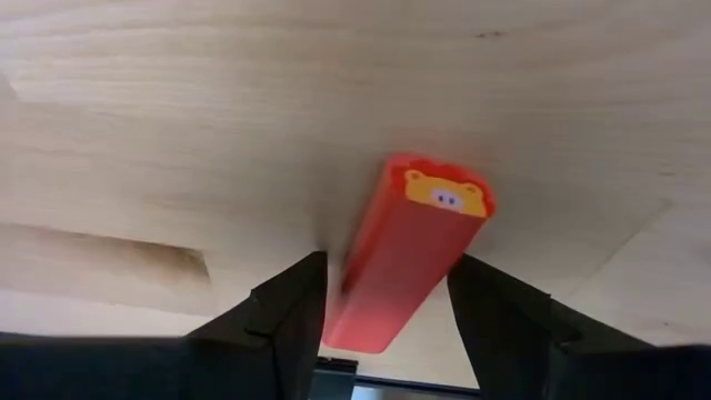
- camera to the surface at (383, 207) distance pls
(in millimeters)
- 82 mm
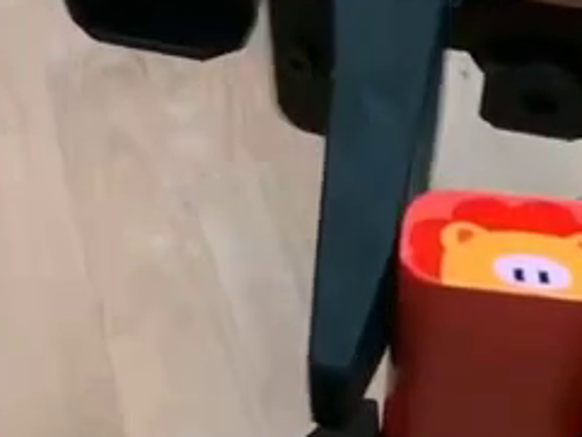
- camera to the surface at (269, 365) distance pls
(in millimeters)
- 276 mm
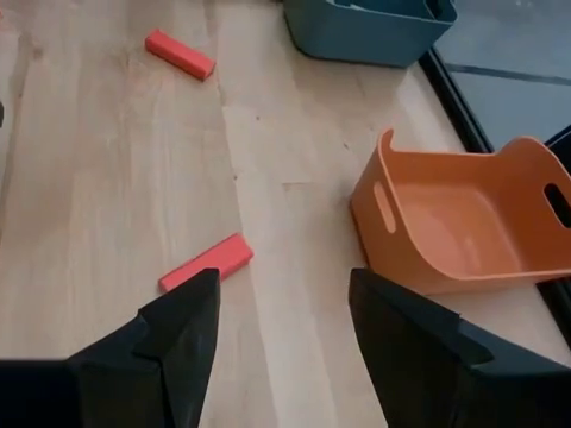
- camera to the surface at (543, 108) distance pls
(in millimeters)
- 2326 mm
